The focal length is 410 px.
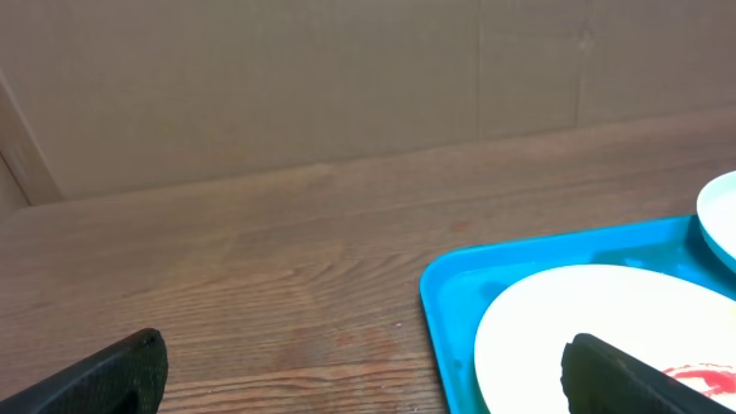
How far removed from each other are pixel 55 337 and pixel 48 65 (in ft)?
1.290

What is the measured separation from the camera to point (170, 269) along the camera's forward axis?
1.421ft

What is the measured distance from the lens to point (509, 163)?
0.530 metres

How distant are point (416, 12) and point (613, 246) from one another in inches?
14.59

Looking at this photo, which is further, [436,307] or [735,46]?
[735,46]

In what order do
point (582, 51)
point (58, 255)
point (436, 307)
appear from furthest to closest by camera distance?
point (582, 51), point (58, 255), point (436, 307)

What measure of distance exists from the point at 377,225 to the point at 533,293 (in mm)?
189

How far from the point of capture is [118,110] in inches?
22.96

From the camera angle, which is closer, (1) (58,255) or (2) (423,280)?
(2) (423,280)

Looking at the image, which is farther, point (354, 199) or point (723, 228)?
point (354, 199)

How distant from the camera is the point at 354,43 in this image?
1.805 feet

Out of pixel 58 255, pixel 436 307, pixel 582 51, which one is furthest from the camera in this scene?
pixel 582 51

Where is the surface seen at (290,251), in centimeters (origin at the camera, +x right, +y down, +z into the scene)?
(-8.1, 4.6, 43.0)

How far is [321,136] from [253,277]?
27.7 centimetres

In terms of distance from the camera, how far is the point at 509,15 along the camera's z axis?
0.541 metres

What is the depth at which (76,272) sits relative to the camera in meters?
0.452

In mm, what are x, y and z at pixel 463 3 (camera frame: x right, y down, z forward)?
(124, -265, 531)

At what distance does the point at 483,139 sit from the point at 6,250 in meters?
0.660

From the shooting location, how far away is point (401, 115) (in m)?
0.600

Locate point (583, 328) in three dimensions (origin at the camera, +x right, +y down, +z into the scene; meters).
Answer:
(0.151, 0.085, 0.286)

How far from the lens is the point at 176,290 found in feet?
1.309

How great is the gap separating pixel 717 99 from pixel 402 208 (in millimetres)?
523

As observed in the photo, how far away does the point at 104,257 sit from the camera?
18.50 inches
